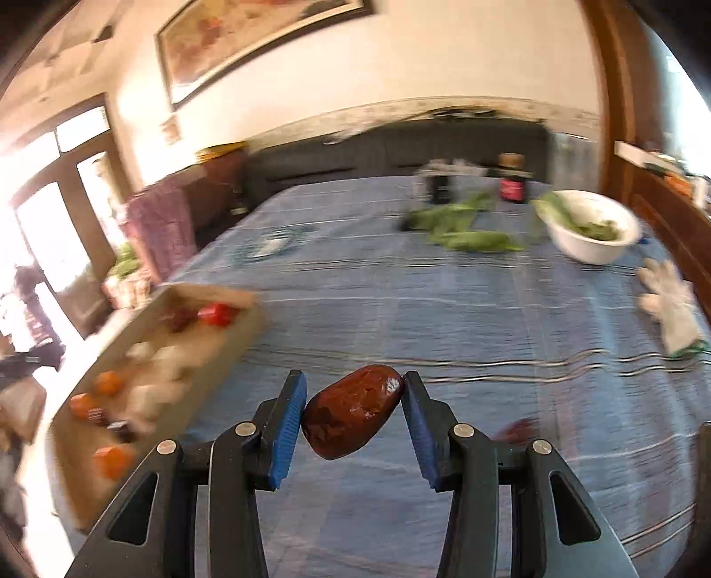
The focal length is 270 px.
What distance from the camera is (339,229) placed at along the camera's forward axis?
436 millimetres

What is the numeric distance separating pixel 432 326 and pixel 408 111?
56.48 inches

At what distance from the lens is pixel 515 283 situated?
0.251 m

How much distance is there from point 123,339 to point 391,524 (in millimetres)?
383

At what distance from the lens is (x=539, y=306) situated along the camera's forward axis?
0.723 ft

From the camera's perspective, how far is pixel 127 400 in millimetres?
221

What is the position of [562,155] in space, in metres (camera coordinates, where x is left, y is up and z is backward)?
(-0.345, 0.248, -0.293)

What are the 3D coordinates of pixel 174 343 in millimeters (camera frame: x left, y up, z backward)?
(219, -45, -286)

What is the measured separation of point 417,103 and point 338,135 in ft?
1.535

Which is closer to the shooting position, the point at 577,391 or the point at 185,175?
the point at 577,391

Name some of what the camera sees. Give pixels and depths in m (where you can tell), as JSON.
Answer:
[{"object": "blue tablecloth", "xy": [444, 303], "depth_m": 0.254}, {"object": "white bowl", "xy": [591, 248]}, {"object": "white glove", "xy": [670, 311]}, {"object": "box", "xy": [240, 329], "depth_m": 0.239}]

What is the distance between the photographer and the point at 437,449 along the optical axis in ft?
0.226

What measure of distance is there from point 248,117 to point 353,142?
0.959 m

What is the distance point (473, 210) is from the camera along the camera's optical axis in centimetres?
38.8

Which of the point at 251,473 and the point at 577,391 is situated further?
the point at 577,391

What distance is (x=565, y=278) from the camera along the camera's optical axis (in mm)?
237

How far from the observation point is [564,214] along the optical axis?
271 millimetres

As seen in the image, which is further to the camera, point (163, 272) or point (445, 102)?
point (163, 272)
